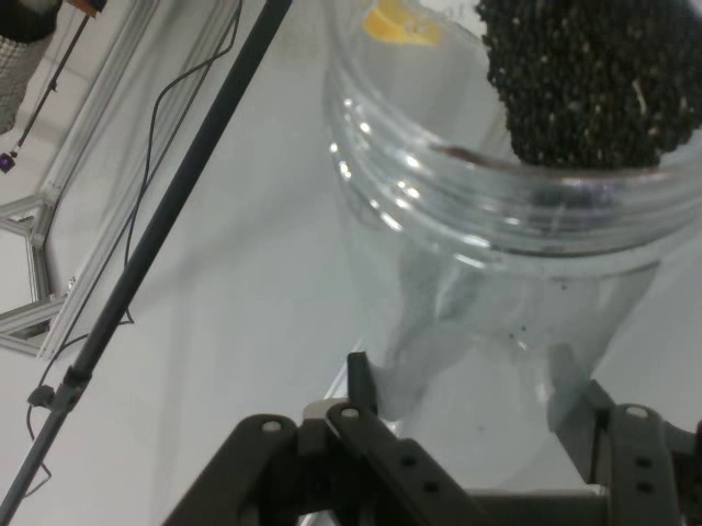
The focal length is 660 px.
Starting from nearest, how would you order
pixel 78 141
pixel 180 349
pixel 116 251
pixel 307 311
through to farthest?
1. pixel 307 311
2. pixel 180 349
3. pixel 116 251
4. pixel 78 141

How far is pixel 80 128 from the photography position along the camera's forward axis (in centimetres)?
257.8

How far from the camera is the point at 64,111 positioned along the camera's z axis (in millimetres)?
2588

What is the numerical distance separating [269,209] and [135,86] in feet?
4.18

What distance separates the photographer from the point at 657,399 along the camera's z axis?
0.68m

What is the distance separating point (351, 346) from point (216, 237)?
572 millimetres

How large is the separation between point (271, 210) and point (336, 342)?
16.14 inches

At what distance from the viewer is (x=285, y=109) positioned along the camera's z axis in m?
1.54

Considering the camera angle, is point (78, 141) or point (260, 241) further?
point (78, 141)

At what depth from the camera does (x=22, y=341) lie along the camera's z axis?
2.00 m

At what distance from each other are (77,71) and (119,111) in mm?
332

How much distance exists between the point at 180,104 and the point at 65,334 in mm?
780

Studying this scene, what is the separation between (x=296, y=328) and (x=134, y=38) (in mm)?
1927

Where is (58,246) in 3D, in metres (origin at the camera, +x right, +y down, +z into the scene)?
(-1.000, -0.056, 2.285)

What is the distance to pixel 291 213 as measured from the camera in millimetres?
1355

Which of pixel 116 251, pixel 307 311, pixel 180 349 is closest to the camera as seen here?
pixel 307 311

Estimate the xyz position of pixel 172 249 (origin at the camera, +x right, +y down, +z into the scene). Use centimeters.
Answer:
(-44.3, -3.2, 164.8)

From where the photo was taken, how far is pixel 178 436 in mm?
1325

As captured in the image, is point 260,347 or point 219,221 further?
point 219,221

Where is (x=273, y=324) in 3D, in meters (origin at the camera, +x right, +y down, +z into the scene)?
(-0.147, 0.119, 1.252)

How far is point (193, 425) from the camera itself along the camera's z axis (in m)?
1.30

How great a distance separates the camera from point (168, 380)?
142.6 cm

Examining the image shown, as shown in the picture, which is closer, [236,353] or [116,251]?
[236,353]
